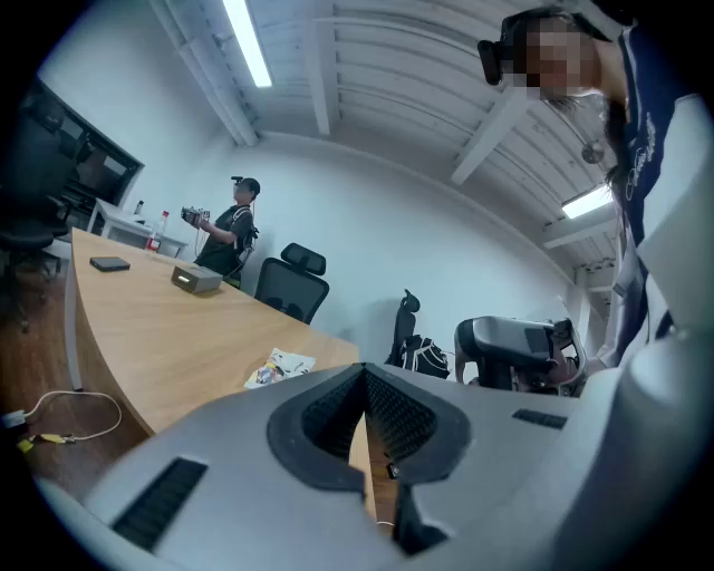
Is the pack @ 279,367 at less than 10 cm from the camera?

No

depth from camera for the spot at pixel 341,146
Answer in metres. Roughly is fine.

~1.75 m

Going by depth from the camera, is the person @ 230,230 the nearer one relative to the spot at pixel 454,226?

Yes

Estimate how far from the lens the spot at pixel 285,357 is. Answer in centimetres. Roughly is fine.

~36 cm

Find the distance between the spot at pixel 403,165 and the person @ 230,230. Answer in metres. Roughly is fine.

~1.92 m

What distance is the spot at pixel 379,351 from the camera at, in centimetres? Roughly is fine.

~165 cm

